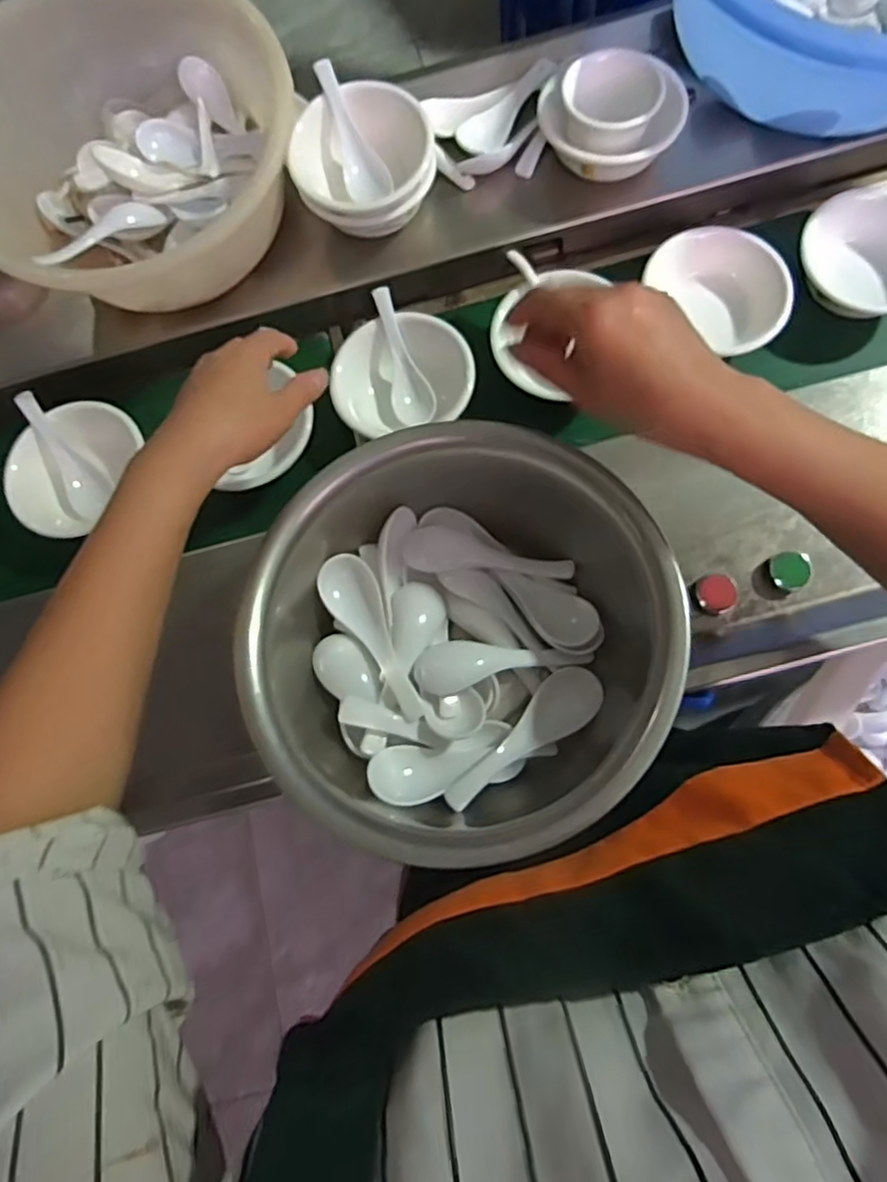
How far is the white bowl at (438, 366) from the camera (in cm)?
53.2
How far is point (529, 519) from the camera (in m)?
0.342
